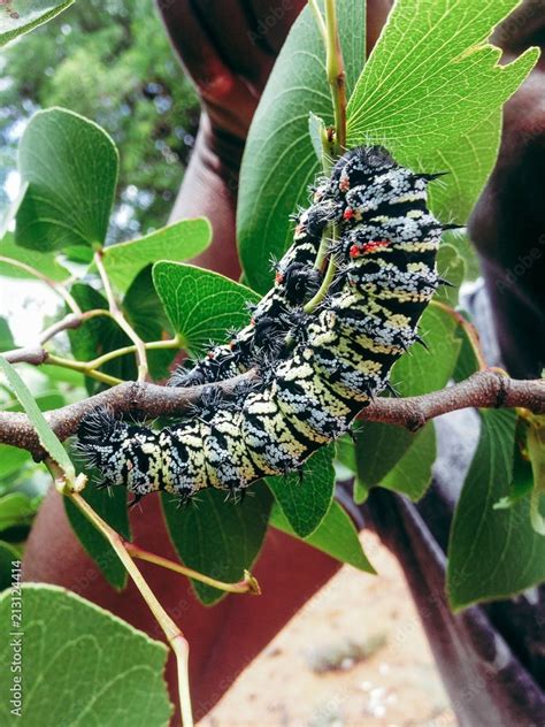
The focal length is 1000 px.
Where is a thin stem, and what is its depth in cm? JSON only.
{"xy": [151, 602], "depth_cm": 12.9}
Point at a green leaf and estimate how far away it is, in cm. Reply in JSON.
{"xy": [64, 182], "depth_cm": 21.1}
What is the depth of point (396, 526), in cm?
30.4
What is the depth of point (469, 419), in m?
0.303
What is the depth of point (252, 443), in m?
0.173
